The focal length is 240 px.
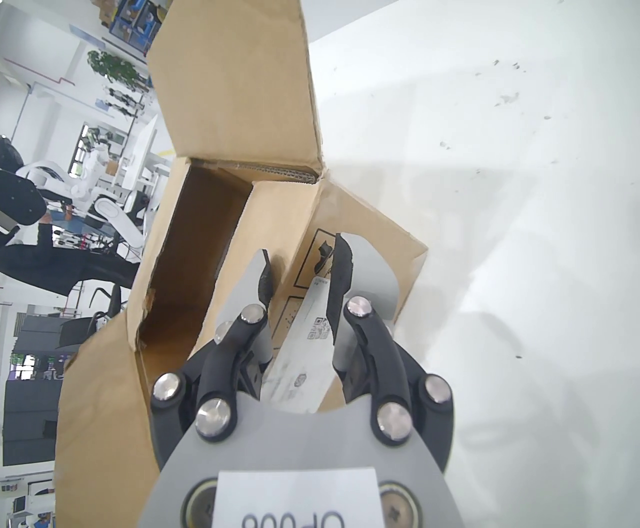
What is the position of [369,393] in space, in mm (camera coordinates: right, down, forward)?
(16, 38, 64)

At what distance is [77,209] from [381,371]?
246.0 cm

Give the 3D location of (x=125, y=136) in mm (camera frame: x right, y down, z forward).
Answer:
(-4044, -2628, 5073)

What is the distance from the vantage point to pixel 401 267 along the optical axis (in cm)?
19.7

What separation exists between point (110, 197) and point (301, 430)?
2429mm

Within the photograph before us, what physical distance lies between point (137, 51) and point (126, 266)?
4340 millimetres

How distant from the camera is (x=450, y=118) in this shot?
226mm

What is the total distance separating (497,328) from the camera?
0.562 ft

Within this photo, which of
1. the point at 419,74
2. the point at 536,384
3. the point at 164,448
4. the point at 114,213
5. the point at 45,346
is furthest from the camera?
the point at 45,346

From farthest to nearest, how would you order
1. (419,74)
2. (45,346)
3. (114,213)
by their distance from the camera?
(45,346) → (114,213) → (419,74)

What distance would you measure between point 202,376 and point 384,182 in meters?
0.26

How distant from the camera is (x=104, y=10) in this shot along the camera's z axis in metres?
3.40

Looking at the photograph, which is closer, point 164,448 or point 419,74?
point 164,448

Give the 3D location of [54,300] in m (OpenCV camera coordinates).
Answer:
(-4.901, 0.863, 4.343)

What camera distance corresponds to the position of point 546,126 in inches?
6.70

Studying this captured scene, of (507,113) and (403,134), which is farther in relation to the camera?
(403,134)

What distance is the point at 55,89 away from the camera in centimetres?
413.3

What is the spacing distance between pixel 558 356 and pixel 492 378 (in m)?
0.04

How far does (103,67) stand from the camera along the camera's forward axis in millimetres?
4160

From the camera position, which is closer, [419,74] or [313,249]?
[313,249]

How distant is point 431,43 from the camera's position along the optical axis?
0.842 feet

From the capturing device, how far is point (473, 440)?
0.17 metres

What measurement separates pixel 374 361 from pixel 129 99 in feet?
22.55
